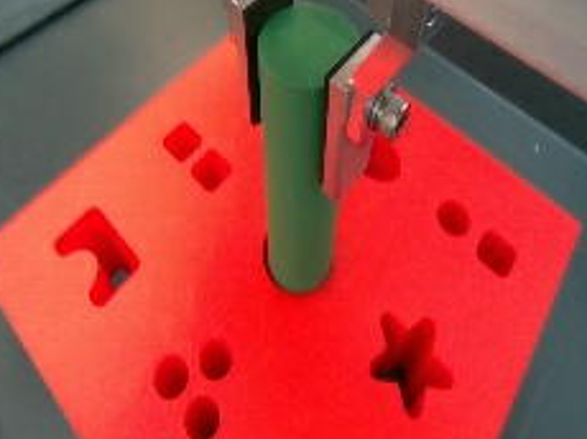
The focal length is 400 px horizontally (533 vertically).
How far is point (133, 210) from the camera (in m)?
0.210
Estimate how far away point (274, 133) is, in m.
0.133
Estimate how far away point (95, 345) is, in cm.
17.7
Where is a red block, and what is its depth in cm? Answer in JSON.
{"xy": [210, 396], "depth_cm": 16.9}
